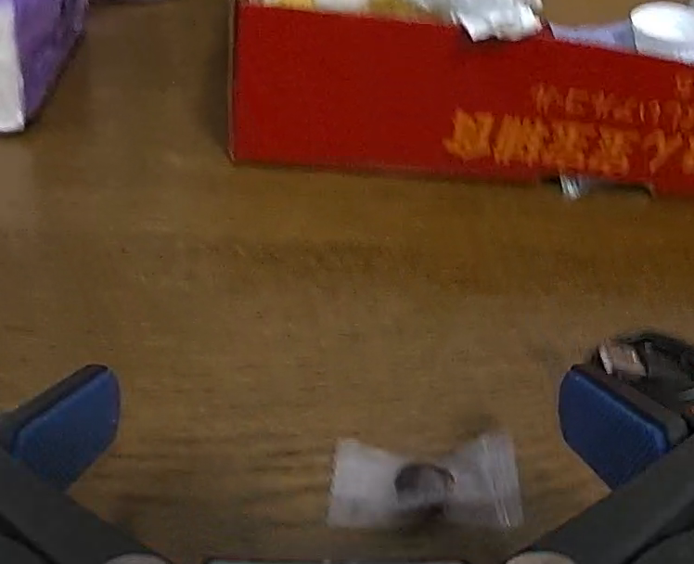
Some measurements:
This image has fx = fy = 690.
Give the pixel coordinates of the red cardboard box. It may not be in the frame, in which case answer absent.

<532, 107>

What's the camera's distance to the point at <374, 434>?

around 7 inches

What depth does the camera see the point at <620, 260> at?

around 10 inches

